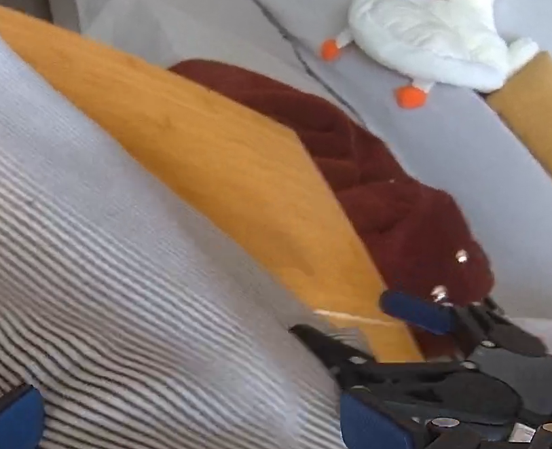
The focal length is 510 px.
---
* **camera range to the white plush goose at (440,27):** 48.2 inches.
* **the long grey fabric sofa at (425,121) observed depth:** 47.5 inches.
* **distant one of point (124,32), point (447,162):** Point (447,162).
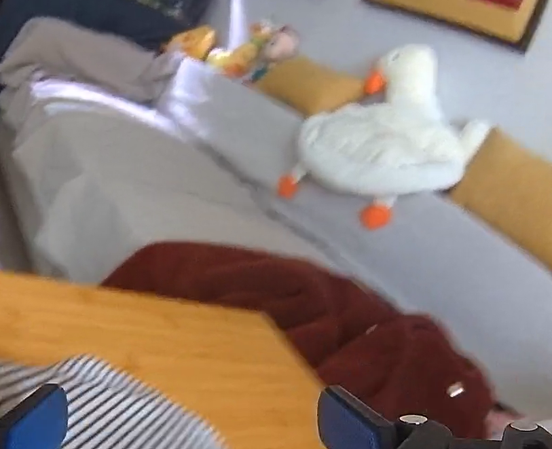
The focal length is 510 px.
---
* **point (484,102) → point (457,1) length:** 14.7 inches.
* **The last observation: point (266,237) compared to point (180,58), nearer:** Point (266,237).
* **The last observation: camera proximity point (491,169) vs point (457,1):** Point (491,169).
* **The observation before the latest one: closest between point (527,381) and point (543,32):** Point (527,381).
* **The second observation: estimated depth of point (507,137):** 49.8 inches.
